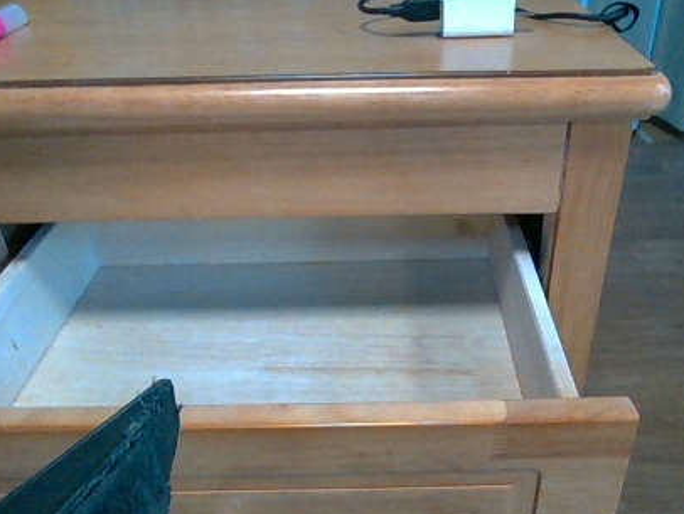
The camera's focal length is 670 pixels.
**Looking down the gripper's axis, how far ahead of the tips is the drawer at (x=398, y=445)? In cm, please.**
12.6

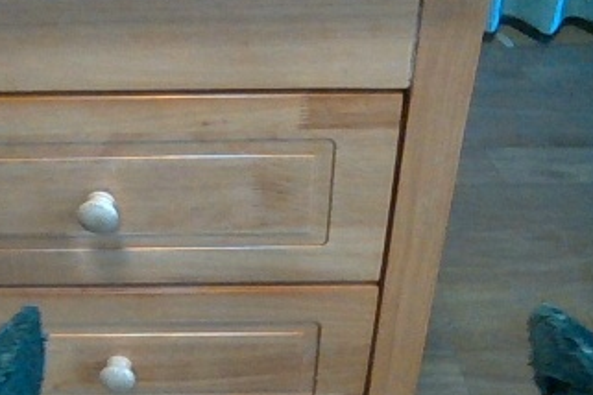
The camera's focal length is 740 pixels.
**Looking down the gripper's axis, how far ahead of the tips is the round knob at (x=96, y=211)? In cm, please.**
29.7

